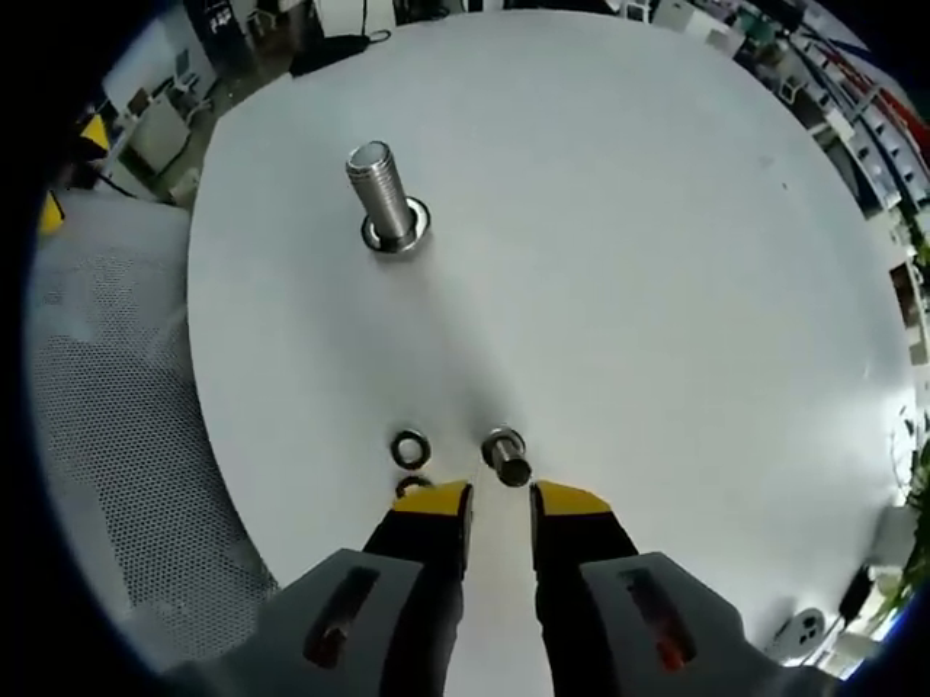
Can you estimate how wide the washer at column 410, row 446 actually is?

20 millimeters

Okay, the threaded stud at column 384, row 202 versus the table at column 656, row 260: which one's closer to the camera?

the threaded stud

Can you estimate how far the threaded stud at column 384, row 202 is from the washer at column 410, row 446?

113 millimeters

